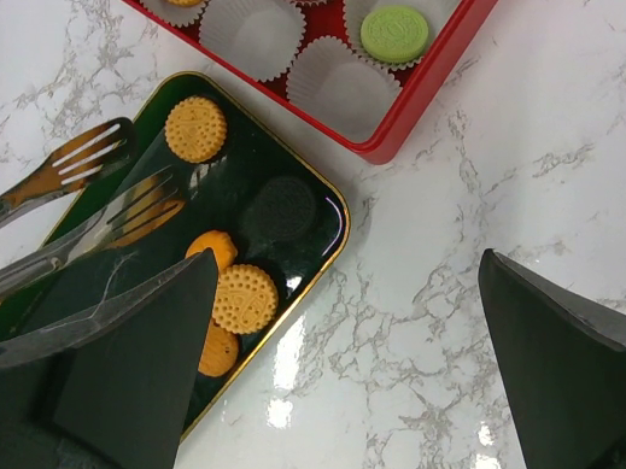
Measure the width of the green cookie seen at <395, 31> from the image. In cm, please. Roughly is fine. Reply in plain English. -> The physical width of the green cookie seen at <395, 31> comes out to 4 cm.
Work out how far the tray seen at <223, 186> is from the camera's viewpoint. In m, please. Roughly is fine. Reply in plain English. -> The tray seen at <223, 186> is at a depth of 0.35 m.
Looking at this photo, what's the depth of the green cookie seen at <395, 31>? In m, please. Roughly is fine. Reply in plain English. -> The estimated depth of the green cookie seen at <395, 31> from the camera is 0.31 m.
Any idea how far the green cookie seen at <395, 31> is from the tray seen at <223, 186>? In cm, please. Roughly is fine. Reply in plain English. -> The green cookie seen at <395, 31> and the tray seen at <223, 186> are 16 cm apart.
